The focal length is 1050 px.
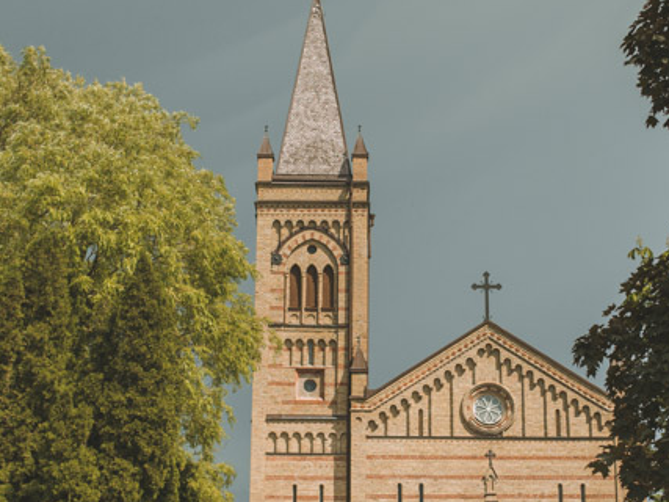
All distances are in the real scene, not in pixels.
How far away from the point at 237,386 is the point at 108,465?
24.8 ft

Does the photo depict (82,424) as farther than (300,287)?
No

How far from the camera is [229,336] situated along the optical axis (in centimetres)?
2768

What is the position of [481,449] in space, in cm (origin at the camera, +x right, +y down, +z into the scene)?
(577, 777, 4092)

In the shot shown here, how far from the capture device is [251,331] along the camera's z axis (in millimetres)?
28782

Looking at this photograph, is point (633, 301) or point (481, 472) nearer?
point (633, 301)

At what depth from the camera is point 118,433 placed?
2184cm

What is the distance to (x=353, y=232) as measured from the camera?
146 ft

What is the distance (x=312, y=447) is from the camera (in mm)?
41546

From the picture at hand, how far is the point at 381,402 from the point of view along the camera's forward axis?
1642 inches

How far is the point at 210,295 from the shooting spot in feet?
92.7

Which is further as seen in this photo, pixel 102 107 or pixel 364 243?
pixel 364 243

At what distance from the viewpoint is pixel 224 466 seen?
95.7 ft

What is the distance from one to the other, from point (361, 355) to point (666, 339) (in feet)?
105

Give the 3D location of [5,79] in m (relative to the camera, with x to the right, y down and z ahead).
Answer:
(-8.04, -4.18, 26.08)

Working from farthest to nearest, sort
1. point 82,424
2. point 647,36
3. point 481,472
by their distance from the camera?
point 481,472
point 82,424
point 647,36

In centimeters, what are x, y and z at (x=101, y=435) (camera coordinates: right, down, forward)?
(-486, 384, 2189)

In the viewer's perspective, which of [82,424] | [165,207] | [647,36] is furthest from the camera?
[165,207]

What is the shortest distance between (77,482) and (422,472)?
22371 millimetres

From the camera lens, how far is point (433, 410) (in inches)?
1638

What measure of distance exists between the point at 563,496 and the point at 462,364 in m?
6.41

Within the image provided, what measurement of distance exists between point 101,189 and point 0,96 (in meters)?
3.72

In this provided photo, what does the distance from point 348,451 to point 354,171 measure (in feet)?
39.5
